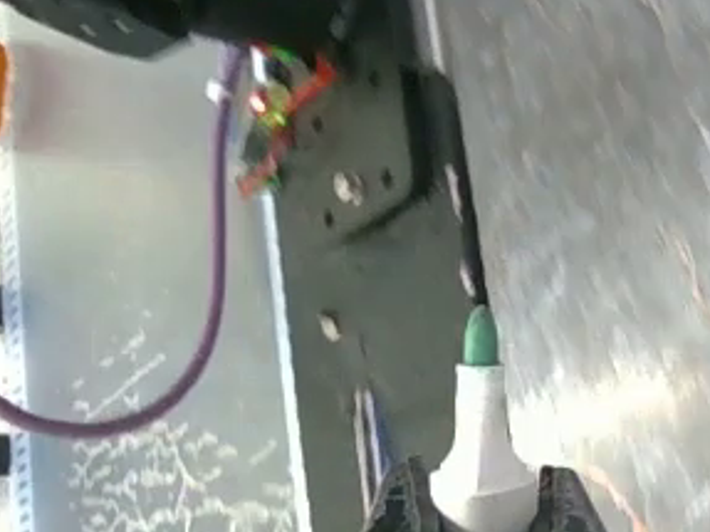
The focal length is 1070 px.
the depth at the spot at column 651, row 392? (in inches)
=> 11.2 inches.
Tell me: the spot at column 263, row 434 or the spot at column 16, row 206, which is nearer the camera?
=> The spot at column 263, row 434.
Depth check: which is nearer the camera, the spot at column 330, row 416 or the spot at column 481, row 223?
=> The spot at column 481, row 223.
Pick the farther one: the spot at column 597, row 174 or the spot at column 223, row 426.
=> The spot at column 223, row 426.
Not the pixel distance, the real one: how far is the spot at column 597, row 174 from the spot at column 651, row 392? (in inches)
=> 2.6 inches.
From the spot at column 263, row 434, how far is the spot at column 223, row 426? (in inches)
=> 1.5 inches.
The spot at column 481, row 223 from the spot at column 330, row 416, distance? (in inches)
=> 4.3 inches.
